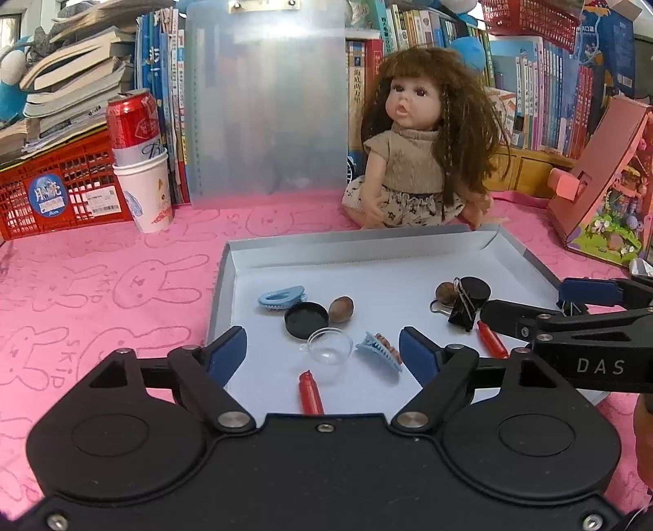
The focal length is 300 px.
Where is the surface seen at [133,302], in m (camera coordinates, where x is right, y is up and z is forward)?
(-0.181, -0.043, 0.244)

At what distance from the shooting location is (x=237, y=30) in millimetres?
315

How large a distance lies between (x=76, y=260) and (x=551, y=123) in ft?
2.764

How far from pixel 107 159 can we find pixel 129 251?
15.3 cm

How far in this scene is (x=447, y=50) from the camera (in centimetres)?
26.2

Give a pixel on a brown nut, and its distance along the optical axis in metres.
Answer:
[341, 309], 0.225 metres

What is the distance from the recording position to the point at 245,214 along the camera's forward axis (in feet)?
1.284

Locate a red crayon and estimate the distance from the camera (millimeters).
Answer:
(311, 392), 172 millimeters

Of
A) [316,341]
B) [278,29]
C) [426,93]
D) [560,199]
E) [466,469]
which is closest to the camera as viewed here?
[466,469]

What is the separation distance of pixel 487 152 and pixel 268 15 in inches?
13.35

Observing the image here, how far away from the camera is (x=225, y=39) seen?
318mm

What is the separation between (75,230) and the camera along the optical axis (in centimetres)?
36.4

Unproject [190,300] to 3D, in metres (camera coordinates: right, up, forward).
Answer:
(-0.121, -0.039, 0.253)

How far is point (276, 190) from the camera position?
421 millimetres

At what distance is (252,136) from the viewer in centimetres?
38.9

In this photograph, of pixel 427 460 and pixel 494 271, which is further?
pixel 494 271

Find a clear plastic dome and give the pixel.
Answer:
(329,349)

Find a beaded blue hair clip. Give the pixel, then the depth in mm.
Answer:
[381, 351], 197 mm

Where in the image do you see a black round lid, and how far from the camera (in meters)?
[306, 322], 0.226 meters

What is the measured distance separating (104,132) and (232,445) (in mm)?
427

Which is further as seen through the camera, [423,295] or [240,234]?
[240,234]

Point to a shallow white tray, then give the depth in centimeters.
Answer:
(412, 249), 30.2 centimeters

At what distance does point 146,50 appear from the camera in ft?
0.929
